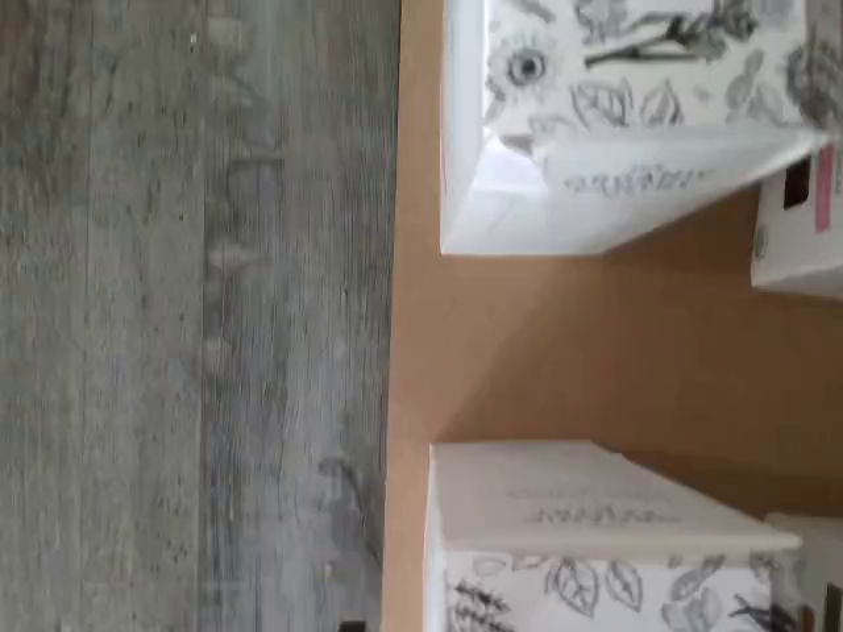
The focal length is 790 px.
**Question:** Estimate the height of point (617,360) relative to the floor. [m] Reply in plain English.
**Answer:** It's 0.078 m up.

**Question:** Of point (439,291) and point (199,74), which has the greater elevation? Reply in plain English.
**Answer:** It's point (439,291).

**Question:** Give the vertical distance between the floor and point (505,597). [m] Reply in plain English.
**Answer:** It's 0.258 m up.

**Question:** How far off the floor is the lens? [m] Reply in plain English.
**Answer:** It's 0.393 m up.

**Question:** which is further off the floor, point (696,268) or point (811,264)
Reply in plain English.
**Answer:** It's point (811,264).

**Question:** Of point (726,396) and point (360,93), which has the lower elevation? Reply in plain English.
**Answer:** It's point (360,93).

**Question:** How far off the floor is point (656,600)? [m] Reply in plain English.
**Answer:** It's 0.261 m up.

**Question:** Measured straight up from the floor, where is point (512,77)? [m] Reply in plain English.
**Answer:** Its height is 0.255 m.

